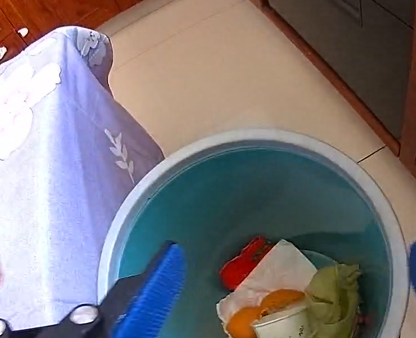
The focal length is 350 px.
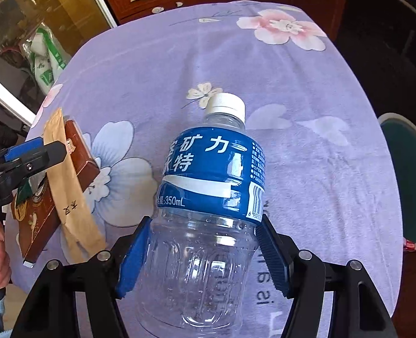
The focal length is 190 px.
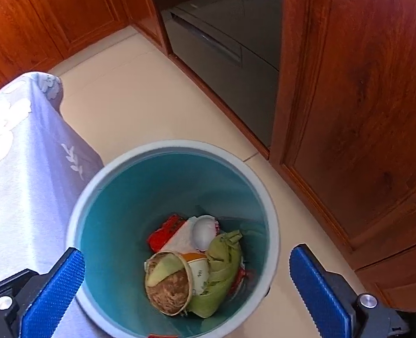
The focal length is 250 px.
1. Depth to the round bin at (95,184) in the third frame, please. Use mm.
About 283 mm.
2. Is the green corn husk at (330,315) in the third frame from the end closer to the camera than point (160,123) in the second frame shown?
No.
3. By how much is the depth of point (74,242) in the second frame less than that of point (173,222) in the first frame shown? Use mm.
196 mm.
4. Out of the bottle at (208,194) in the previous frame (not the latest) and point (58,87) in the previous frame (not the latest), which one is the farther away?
Point (58,87) in the previous frame (not the latest).
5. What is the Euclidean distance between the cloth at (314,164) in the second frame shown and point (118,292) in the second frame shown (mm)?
About 164 mm.
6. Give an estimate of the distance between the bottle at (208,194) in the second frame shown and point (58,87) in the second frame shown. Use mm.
About 428 mm.
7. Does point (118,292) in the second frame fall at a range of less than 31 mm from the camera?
No.
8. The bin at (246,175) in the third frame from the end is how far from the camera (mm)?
About 319 mm.
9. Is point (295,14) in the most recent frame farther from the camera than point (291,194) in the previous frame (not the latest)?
Yes.
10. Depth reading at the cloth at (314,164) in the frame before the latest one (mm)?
About 143 mm.
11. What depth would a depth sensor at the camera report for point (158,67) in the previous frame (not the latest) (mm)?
About 226 mm.
